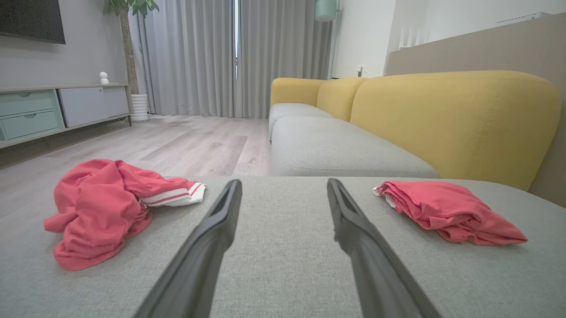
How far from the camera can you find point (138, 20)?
3.10 meters

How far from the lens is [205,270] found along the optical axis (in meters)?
0.06

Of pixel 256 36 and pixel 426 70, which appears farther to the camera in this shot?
pixel 256 36

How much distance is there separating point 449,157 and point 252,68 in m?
3.35

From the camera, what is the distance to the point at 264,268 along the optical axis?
0.802 feet

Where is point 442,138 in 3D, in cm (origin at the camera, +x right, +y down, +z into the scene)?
(58.8, -11.4, 78.2)

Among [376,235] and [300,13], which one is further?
[300,13]

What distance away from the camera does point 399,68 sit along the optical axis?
1.62m

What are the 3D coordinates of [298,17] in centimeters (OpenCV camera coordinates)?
(24.0, -234.3, 328.4)

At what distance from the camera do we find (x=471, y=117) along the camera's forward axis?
0.68m

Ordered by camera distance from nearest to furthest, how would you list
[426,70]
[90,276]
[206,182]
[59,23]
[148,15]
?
[90,276] → [206,182] → [426,70] → [59,23] → [148,15]

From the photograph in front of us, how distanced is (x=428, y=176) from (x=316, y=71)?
3297mm

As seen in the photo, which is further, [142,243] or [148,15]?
[148,15]

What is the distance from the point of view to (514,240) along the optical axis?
284mm

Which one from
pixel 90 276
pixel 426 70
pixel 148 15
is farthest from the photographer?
pixel 148 15

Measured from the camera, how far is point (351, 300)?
21.5 cm

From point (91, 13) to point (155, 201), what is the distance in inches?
129.80

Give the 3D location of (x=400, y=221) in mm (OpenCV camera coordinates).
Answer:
(182, 83, 333)

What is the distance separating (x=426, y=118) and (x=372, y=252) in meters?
1.01

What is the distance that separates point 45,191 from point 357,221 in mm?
1640

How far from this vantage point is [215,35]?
3.28 meters

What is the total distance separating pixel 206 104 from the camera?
362.9cm

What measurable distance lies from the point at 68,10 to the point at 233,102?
7.094ft
